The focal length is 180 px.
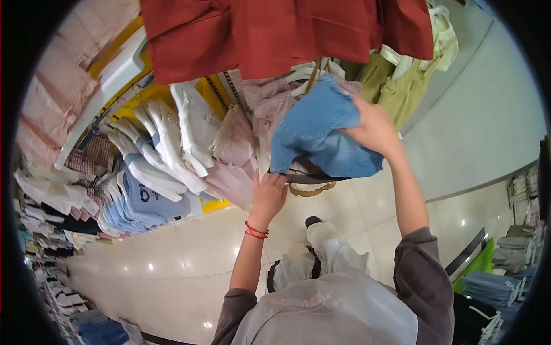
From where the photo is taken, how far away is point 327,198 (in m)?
1.399

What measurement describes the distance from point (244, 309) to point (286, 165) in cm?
33.8

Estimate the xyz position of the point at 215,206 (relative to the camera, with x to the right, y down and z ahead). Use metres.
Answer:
(-0.510, 0.200, 1.275)

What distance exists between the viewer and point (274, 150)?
0.370 m

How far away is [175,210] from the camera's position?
1032 mm

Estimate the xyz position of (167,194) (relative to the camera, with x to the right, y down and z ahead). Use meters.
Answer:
(-0.445, 0.056, 0.582)

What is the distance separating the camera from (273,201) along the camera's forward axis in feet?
1.264

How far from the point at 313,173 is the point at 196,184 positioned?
1.504ft

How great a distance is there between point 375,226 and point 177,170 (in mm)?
1397

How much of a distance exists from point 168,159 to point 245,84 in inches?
12.58

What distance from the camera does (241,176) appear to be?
816mm

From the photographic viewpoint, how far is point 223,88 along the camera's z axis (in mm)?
702

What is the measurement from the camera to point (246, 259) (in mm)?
350

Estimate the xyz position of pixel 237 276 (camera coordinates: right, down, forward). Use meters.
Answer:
(-0.097, 0.212, 0.340)

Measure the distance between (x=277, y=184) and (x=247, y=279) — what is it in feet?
0.754

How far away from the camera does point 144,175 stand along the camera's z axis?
0.440 m

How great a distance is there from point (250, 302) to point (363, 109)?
1.346 ft

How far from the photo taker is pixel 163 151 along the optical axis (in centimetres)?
37.9
